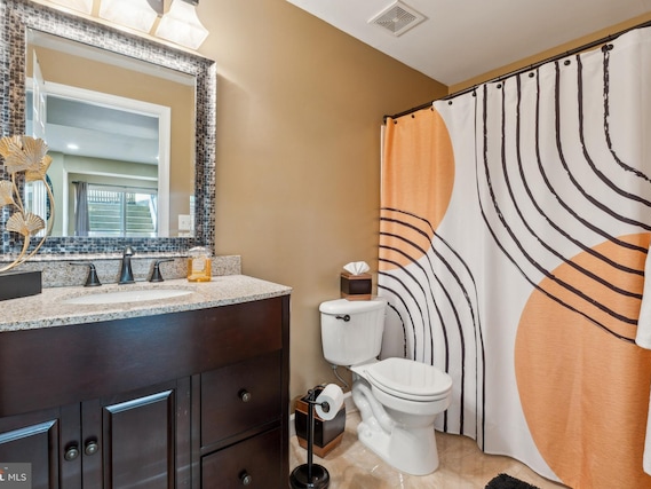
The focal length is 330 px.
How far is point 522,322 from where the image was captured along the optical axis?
5.64 ft

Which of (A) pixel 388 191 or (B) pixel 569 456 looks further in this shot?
(A) pixel 388 191

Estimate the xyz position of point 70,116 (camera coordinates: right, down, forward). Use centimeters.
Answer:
(-99, -50, 126)

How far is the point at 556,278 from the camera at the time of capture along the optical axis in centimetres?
160

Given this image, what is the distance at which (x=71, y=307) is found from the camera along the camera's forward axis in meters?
0.90

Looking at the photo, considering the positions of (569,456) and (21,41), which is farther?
(569,456)

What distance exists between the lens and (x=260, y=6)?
1.72 meters

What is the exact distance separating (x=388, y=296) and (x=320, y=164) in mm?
1000

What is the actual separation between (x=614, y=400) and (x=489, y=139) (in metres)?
1.34

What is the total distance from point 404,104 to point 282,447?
90.7 inches

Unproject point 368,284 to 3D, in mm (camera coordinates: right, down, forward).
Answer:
(271, 251, 2069)

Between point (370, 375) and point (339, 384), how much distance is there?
0.46 m

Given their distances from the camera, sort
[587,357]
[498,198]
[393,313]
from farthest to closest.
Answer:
1. [393,313]
2. [498,198]
3. [587,357]

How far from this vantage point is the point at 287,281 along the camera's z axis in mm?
1871

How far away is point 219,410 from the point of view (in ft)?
3.53

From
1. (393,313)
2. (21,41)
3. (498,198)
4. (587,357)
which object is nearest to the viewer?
(21,41)

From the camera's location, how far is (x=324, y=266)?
2034mm

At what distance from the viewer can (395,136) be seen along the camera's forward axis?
7.37ft

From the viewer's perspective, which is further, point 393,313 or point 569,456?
point 393,313

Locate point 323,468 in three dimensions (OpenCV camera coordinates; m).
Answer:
(-0.01, 1.06, 1.55)

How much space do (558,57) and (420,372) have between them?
1.71 m

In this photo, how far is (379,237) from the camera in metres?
2.33

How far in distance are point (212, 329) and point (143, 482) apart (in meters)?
0.46
